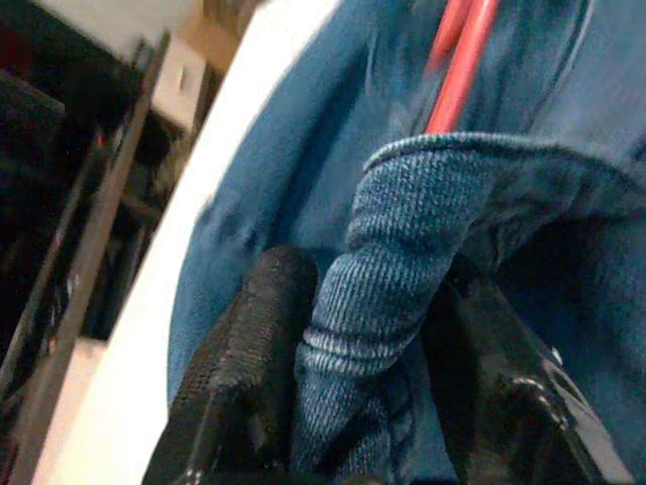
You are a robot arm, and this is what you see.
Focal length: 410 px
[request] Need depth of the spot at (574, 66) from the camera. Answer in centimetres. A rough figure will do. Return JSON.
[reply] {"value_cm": 10}
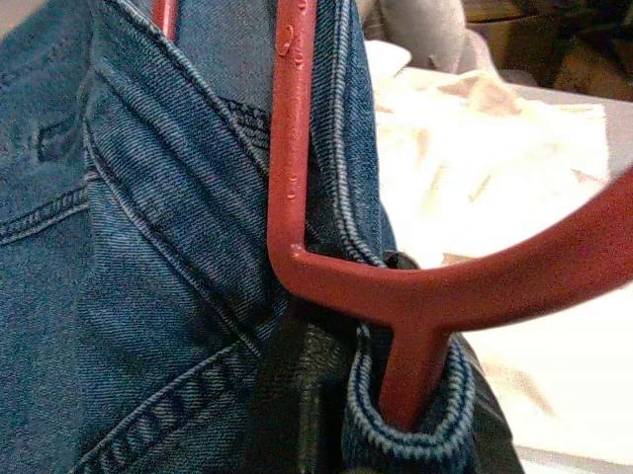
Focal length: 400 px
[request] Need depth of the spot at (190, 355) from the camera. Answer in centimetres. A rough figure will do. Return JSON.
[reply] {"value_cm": 9}
